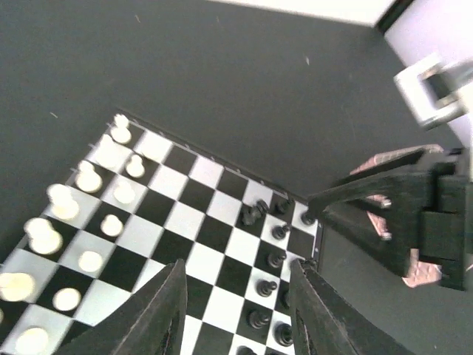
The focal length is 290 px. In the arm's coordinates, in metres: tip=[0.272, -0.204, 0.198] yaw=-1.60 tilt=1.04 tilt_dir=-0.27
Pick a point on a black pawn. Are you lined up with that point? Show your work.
Black pawn: pixel (264, 288)
Where the gripper would land if it went straight down: (158, 324)
Offset right in the image ≈ 0.091 m
Offset up in the image ≈ 0.033 m
Image right, in the arm's axes = (cos(yaw), sin(yaw)) = (cos(-1.60), sin(-1.60)) = (-0.029, -1.000)
Image up, in the arm's axes = (-sin(yaw), cos(yaw)) = (1.000, -0.029)
Move = offset right × image right + offset up × image up = 0.091 × (-0.029, -1.000) + 0.033 × (1.000, -0.029) = (0.030, -0.092) m
New position = tip + move = (0.272, -0.204) + (0.030, -0.092) = (0.302, -0.296) m
Distance to move = √(0.030² + (-0.092)²) = 0.097 m
Lined up (within 0.02 m)? 0.097 ≥ 0.02, so no
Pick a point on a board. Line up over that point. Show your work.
Board: pixel (182, 214)
Where the gripper would land if it went straight down: (158, 324)
Offset right in the image ≈ 0.007 m
Offset up in the image ≈ 0.098 m
Image right, in the arm's axes = (cos(yaw), sin(yaw)) = (cos(-1.60), sin(-1.60)) = (-0.029, -1.000)
Image up, in the arm's axes = (-sin(yaw), cos(yaw)) = (1.000, -0.029)
Move = offset right × image right + offset up × image up = 0.007 × (-0.029, -1.000) + 0.098 × (1.000, -0.029) = (0.098, -0.010) m
New position = tip + move = (0.272, -0.204) + (0.098, -0.010) = (0.370, -0.214) m
Distance to move = √(0.098² + (-0.010)²) = 0.099 m
Lined up before the move (within 0.02 m)? 0.099 ≥ 0.02, so no
